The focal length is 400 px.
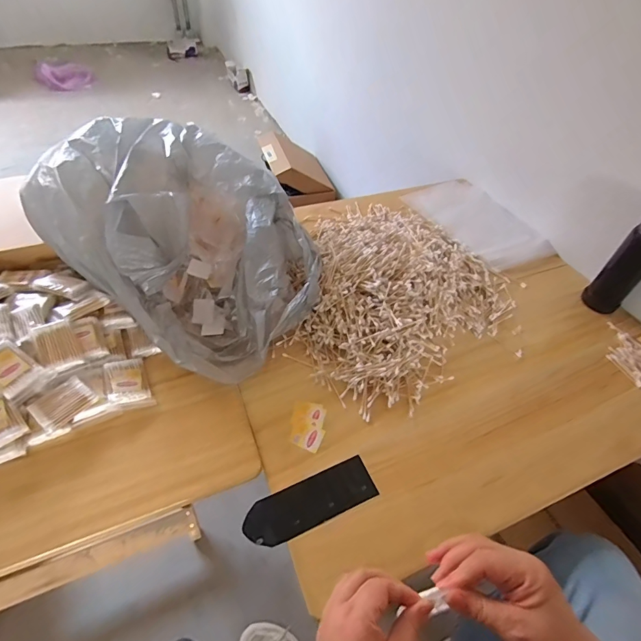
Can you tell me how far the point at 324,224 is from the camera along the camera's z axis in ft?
2.96

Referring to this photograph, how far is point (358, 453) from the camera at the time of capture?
1.898 feet

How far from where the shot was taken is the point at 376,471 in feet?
1.85

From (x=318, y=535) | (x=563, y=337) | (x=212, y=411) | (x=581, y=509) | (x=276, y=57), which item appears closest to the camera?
(x=318, y=535)

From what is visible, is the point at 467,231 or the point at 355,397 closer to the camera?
the point at 355,397

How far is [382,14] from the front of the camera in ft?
4.62

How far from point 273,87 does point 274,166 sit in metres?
0.76

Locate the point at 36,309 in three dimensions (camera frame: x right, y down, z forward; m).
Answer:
(-0.450, -0.018, 0.636)

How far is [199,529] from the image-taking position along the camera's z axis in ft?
3.02

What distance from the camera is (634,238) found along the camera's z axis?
68.5 centimetres

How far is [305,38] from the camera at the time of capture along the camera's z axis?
1.77 metres

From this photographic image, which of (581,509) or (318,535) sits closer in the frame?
(318,535)

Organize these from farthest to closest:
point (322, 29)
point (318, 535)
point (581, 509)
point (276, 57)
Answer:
point (276, 57) → point (322, 29) → point (581, 509) → point (318, 535)

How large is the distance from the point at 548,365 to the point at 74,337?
2.541 feet

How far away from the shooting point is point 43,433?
55.2 centimetres

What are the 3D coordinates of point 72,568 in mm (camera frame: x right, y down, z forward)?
(-504, 502, 815)

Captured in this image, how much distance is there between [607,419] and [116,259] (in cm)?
80.3

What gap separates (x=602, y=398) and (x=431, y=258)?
0.37 m

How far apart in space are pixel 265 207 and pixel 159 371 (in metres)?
0.34

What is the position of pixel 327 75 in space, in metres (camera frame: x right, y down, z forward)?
(0.028, -1.066, 1.748)

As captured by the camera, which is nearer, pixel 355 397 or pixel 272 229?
pixel 355 397

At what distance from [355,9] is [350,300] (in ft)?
4.41

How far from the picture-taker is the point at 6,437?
1.715 feet
